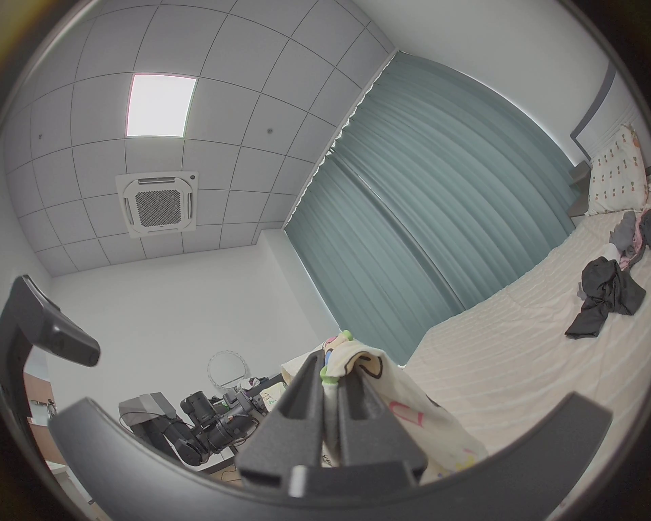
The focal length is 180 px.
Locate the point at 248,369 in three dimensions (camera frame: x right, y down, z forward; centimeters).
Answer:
(-100.0, 141.7, 195.0)

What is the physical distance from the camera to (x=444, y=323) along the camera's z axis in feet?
4.307

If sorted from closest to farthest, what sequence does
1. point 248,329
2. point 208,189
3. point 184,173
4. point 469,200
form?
point 469,200 → point 184,173 → point 208,189 → point 248,329

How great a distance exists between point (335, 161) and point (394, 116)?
0.957m

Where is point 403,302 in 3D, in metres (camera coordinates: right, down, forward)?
(0.884, 0.473, 1.860)

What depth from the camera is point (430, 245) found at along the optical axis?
156.7 cm

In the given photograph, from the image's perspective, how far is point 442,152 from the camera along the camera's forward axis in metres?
1.302

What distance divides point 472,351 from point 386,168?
183.1 cm

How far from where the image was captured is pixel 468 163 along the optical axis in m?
1.164

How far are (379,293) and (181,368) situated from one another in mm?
2608

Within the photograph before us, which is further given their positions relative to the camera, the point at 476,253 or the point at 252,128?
the point at 252,128

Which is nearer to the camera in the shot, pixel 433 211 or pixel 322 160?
pixel 433 211

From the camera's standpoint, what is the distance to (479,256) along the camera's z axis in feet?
4.083

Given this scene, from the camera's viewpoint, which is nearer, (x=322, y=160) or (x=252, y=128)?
(x=252, y=128)

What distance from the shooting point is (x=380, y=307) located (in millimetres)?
2087

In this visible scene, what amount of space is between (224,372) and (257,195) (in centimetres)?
241.1

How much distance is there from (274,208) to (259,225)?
41.2cm

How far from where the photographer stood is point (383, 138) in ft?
5.547

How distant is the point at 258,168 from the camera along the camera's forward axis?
199.9 centimetres

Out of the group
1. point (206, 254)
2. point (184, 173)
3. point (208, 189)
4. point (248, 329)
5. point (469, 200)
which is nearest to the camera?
point (469, 200)

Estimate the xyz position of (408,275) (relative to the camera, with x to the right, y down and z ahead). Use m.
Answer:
(0.897, 0.158, 1.774)

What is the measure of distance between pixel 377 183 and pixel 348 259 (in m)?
1.026

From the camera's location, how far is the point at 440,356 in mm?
857
